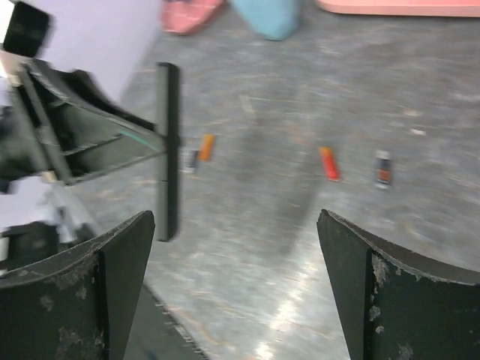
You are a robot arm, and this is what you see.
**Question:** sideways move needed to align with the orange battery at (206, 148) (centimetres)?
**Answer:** left: 4.5 centimeters

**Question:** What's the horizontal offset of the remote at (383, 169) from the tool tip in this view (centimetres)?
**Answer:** right: 15.9 centimeters

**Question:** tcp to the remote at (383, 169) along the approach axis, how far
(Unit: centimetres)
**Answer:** 12.4 centimeters

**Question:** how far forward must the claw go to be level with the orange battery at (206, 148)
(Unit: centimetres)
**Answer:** 25.6 centimeters

